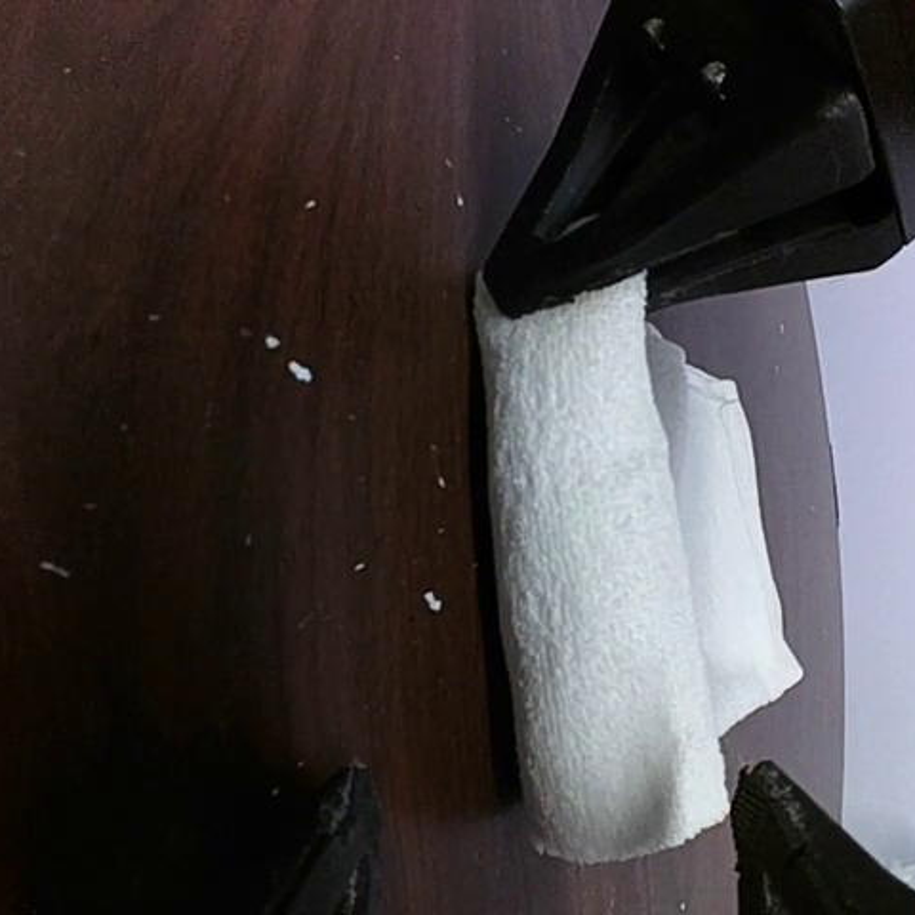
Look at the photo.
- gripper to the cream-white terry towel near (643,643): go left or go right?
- right
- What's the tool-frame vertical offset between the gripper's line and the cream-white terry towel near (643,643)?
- up 1.0 centimeters
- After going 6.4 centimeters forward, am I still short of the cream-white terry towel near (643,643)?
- no
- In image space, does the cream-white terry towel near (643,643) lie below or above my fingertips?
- above
